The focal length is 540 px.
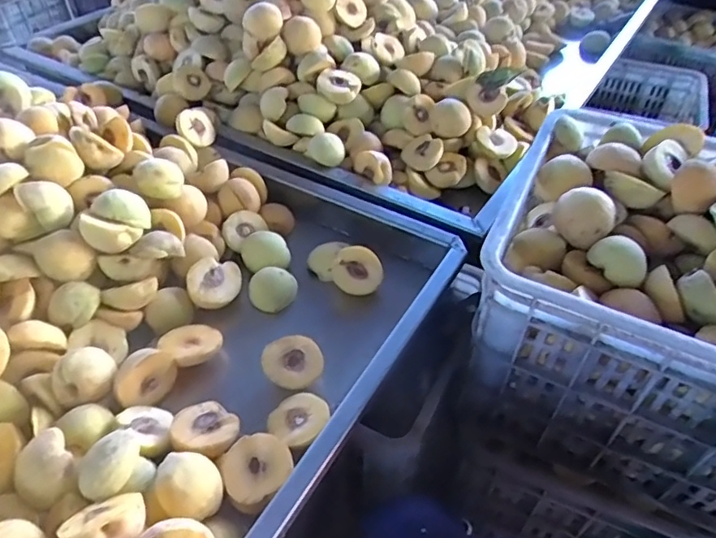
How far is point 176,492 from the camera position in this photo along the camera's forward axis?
446mm

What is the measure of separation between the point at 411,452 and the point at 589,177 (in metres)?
0.413

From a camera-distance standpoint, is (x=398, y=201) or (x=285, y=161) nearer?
(x=398, y=201)

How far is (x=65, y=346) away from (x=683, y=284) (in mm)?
639

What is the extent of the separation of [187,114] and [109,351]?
372 mm

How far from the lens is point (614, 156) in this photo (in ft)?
2.094

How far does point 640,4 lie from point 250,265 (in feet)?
3.758

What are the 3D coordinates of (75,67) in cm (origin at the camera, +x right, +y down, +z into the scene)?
(-53.8, -38.4, 102.9)

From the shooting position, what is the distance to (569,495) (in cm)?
64.9

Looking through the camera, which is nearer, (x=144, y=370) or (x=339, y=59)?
(x=144, y=370)

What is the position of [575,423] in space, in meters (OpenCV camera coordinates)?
(0.245, 0.173, 0.606)

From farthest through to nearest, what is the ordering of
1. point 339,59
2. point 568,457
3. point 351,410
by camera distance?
point 339,59 > point 568,457 > point 351,410

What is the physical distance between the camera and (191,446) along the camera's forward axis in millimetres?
496

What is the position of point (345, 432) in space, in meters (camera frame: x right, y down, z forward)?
(-0.011, 0.149, 0.492)

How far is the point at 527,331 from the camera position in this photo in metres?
0.548

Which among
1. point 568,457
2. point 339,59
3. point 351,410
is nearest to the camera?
point 351,410

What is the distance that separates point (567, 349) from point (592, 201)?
0.166 metres

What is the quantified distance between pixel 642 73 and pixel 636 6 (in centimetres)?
20.7

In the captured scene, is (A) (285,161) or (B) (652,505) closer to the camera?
(B) (652,505)

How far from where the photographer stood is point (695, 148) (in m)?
0.640

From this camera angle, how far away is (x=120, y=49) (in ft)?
3.341

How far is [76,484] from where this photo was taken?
0.455 m

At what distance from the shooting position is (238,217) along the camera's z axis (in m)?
0.732
